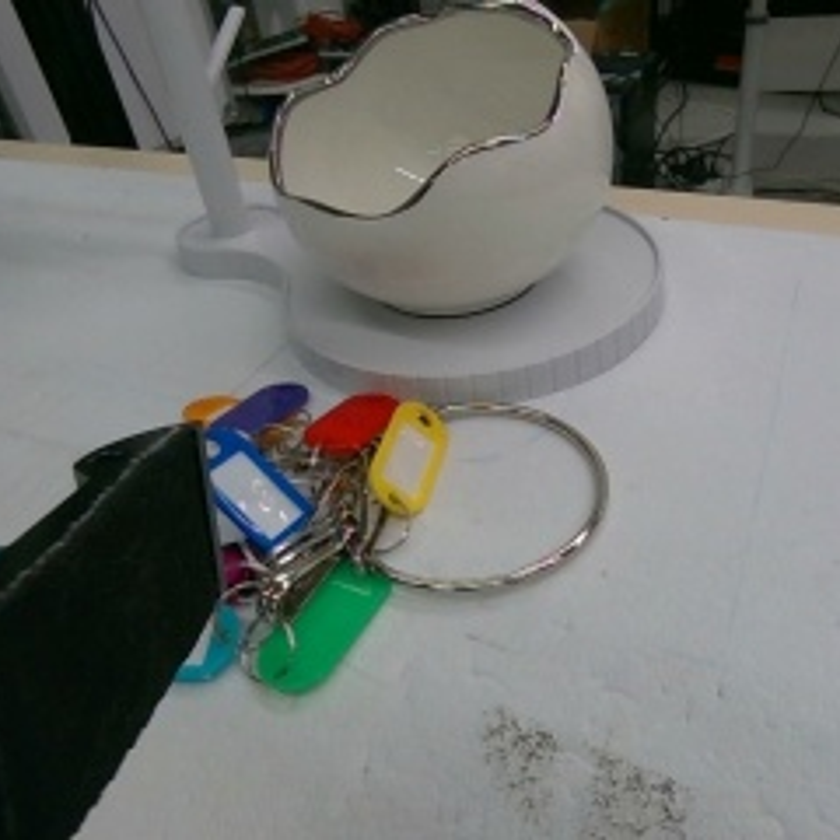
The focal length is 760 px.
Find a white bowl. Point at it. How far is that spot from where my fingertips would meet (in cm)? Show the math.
Where the fingertips would meet: pixel (556, 463), depth ≈ 11.2 cm
White bowl: pixel (418, 222), depth ≈ 25.4 cm
Forward = object depth − fingertip depth = 25.4 − 11.2 = 14.2 cm
Right of the fingertips ≈ -3.5 cm
Down from the fingertips ≈ -7.2 cm
Total distance = √(forward² + right² + down²) = √(14.2² + (-3.5)² + (-7.2)²) = 16.3 cm
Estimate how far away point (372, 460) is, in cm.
24.5
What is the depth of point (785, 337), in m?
0.304
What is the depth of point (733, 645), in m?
0.197
